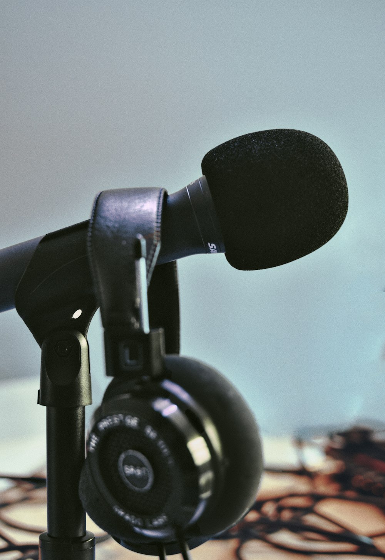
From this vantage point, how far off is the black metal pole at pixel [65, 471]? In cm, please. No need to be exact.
42 centimetres.
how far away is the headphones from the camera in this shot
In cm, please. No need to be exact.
33 centimetres.
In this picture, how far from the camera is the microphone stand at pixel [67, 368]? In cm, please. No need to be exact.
42 centimetres.
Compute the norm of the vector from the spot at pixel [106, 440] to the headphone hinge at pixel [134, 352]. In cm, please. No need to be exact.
4 centimetres.
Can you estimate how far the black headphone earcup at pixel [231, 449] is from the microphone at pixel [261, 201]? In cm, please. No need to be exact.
14 centimetres.
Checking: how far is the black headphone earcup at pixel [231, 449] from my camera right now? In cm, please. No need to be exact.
34 centimetres.
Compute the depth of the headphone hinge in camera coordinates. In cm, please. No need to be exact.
34 centimetres.
